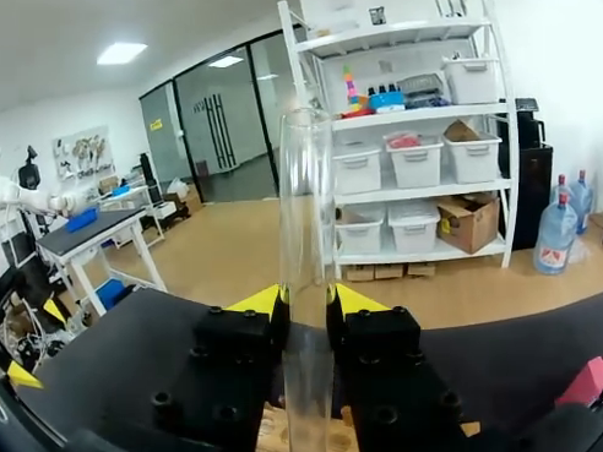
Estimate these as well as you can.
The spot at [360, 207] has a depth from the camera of 172 cm.
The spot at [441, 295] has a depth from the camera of 128 cm.
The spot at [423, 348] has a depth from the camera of 28 cm.
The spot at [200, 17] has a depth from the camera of 229 cm.
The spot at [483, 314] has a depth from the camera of 105 cm.
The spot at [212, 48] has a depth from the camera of 297 cm.
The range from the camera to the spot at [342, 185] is 142 cm.
